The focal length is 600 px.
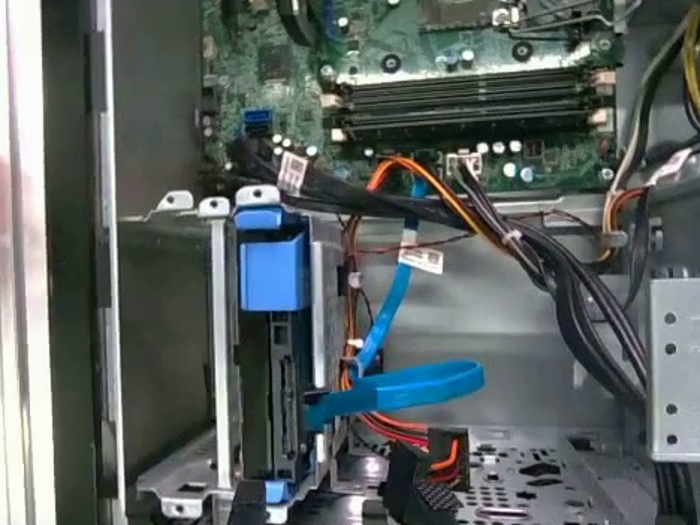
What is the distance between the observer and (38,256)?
41.5 centimetres

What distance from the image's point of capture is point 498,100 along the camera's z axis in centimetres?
34.8

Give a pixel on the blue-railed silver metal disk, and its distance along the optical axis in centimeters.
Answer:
(272,361), 23.2 centimeters

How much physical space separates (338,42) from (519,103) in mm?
114

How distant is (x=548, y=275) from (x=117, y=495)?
21.4 cm

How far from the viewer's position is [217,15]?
1.245 ft

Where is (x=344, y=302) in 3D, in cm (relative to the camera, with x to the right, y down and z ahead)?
(-0.3, 2.1, 30.4)

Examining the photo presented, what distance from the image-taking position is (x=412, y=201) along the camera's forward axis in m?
0.31

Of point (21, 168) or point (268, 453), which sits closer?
point (268, 453)

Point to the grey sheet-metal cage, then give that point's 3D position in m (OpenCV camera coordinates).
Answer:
[178, 347], at (-0.098, 0.049, 0.333)

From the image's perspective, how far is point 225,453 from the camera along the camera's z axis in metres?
0.23

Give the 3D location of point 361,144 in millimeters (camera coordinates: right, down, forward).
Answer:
(6, -71, 364)

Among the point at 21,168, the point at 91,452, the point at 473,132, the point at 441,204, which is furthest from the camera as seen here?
the point at 21,168

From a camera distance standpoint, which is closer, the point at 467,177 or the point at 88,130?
the point at 88,130

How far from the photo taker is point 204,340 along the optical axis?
37.8 cm

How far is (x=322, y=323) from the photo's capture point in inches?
9.31

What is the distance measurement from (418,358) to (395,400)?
0.611 feet

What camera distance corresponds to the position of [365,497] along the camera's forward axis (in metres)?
0.25

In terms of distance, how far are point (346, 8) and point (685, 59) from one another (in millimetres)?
189
